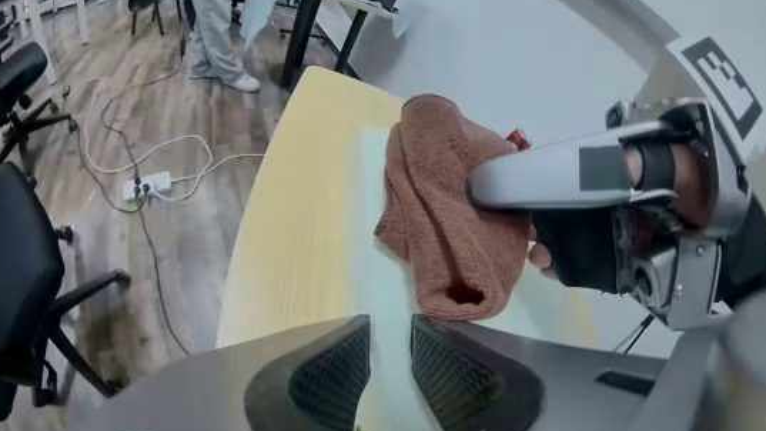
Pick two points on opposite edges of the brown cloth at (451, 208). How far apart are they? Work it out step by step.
True size ≈ 8.2 cm
Edge pixels: (386, 200), (528, 219)
Size in pixels = √((528 - 386)² + (219 - 200)²) = 143 px
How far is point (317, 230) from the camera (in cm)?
17.2
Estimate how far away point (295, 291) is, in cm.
13.7
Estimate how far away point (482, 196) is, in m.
0.105
